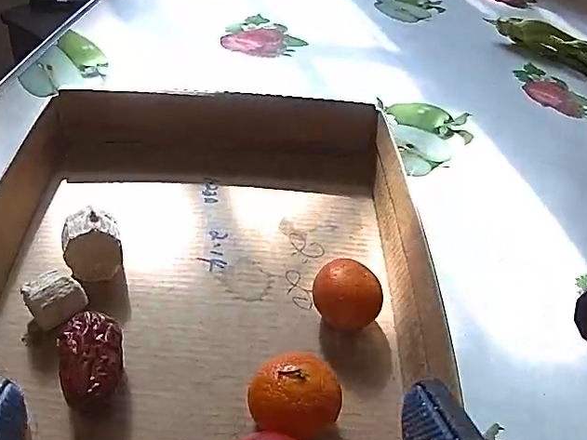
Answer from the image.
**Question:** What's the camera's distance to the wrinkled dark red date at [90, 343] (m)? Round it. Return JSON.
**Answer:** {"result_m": 0.22}

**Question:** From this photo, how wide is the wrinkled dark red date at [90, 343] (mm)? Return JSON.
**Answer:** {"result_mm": 25}

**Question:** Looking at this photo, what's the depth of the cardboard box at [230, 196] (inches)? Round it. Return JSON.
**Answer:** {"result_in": 13}

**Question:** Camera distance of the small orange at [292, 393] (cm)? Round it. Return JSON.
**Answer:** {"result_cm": 20}

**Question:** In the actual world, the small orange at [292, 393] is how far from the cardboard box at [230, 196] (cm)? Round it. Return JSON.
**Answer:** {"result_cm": 14}

